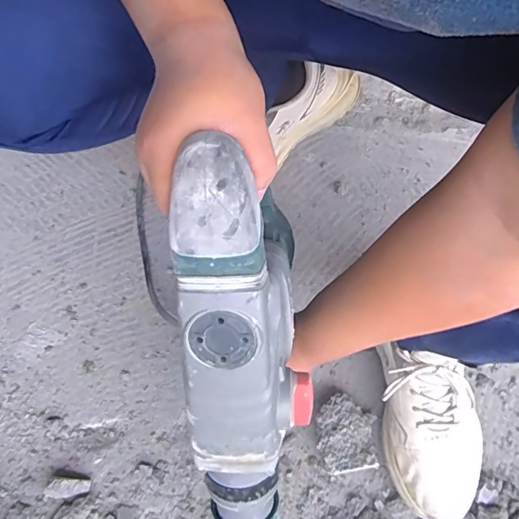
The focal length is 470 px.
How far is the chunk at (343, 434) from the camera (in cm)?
54.6
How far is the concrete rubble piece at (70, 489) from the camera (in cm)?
51.1
